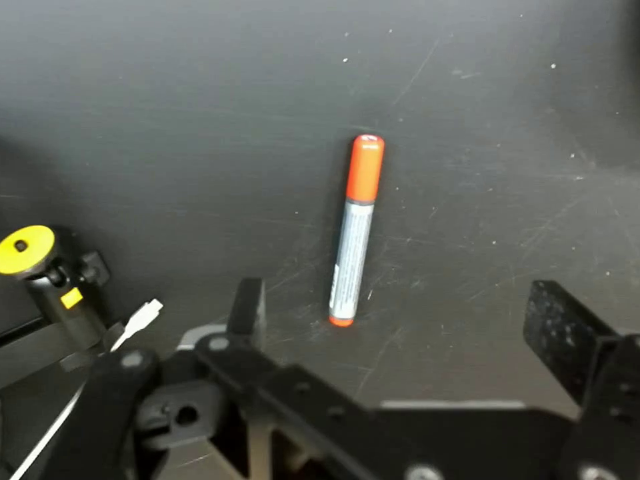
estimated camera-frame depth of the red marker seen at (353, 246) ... 12.1 inches
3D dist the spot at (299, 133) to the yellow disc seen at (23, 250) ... 6.6 inches
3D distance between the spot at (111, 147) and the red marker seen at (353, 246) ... 6.1 inches
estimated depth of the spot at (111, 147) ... 11.0 inches
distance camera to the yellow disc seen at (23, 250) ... 10.5 inches
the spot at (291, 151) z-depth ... 11.5 inches
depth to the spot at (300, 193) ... 12.1 inches
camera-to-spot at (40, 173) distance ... 11.1 inches
